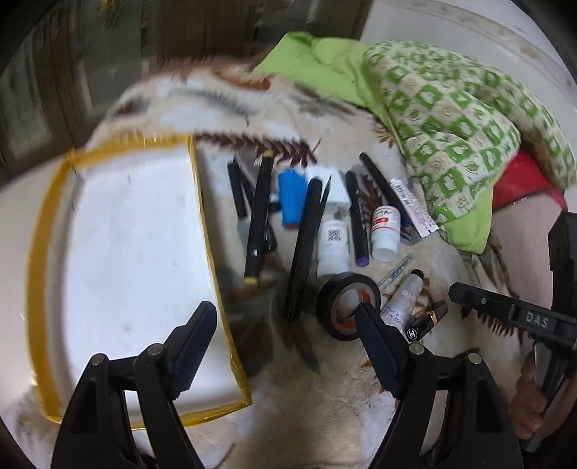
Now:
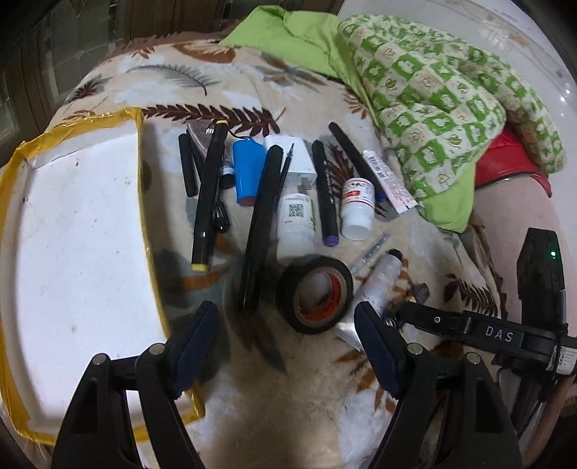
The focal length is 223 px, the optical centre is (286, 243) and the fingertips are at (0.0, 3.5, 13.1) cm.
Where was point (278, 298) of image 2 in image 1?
[317, 309]
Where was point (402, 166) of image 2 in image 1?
[425, 193]
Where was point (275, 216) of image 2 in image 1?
[316, 239]
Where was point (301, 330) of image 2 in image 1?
[336, 337]
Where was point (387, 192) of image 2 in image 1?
[411, 218]
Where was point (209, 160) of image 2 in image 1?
[259, 189]
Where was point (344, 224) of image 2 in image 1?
[373, 247]
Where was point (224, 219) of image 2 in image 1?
[272, 240]
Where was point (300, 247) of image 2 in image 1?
[337, 266]
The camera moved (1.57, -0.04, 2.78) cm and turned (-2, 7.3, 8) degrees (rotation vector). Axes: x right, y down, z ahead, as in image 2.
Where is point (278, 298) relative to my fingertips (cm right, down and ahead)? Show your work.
Same point in image 1: (317, 309)
Lens distortion: too large to triangulate
Depth by eye ≈ 16.3 cm
Right of the camera = (x - centre x) × depth / focal length = (278 - 286) × 16.3 / 223 = -0.6 cm
Down from the camera = (y - centre y) × depth / focal length = (298 - 243) × 16.3 / 223 = 4.0 cm
From the fingertips = (right, down, depth) - fingertips = (-0.6, 4.0, 16.3) - (0.0, 3.5, 13.1) = (-0.6, 0.5, 3.2) cm
Is that point where the fingertips would close? no
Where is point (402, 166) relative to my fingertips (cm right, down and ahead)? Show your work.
Same point in image 1: (425, 193)
Lens distortion: too large to triangulate
Depth by eye ≈ 27.2 cm
Right of the camera ≈ 16.4 cm
Down from the camera ≈ -10.9 cm
From the fingertips = (right, down, depth) - fingertips = (16.4, -10.9, 27.2) - (0.0, 3.5, 13.1) = (16.4, -14.4, 14.1) cm
Is that point where the fingertips would close? no
